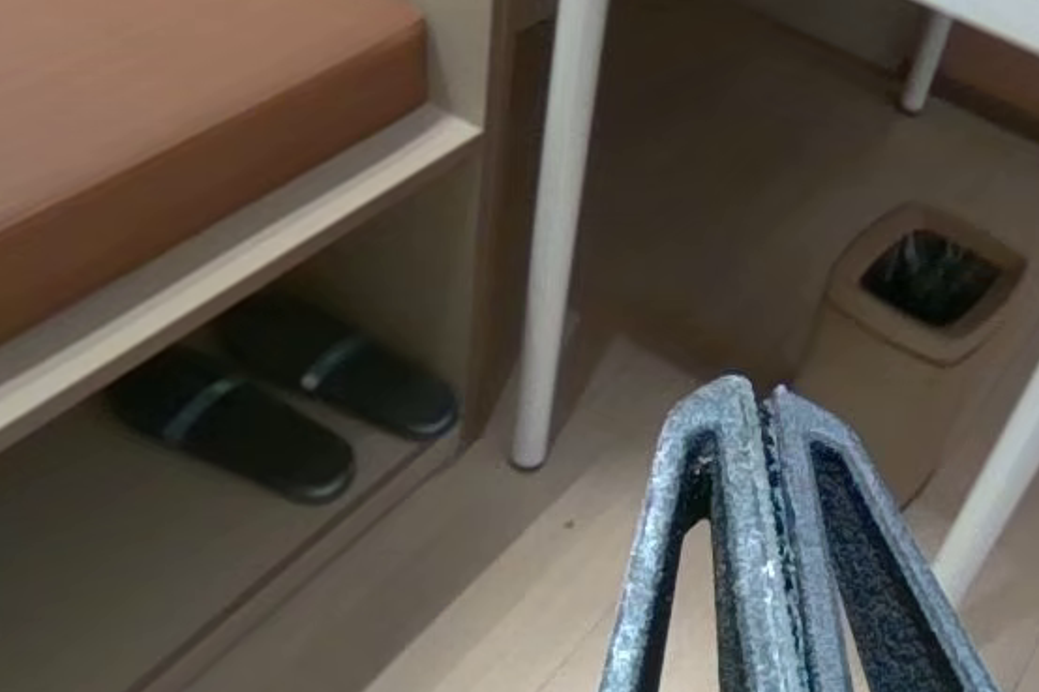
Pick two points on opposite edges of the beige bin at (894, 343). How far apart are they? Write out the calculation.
Actual span ≈ 16.2 cm
Edges: (820, 311), (969, 377)
Span in pixels = √((969 - 820)² + (377 - 311)²) = 163 px
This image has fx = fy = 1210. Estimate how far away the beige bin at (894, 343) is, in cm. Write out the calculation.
Depth = focal length · actual span / span in pixels = 1210 · 16.2 / 163 = 120.3 cm
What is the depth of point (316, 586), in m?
1.204
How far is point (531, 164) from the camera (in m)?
1.147
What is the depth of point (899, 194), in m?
1.813
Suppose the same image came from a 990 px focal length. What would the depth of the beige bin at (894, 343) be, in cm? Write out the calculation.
Depth = focal length · actual span / span in pixels = 990 · 16.2 / 163 = 98.4 cm
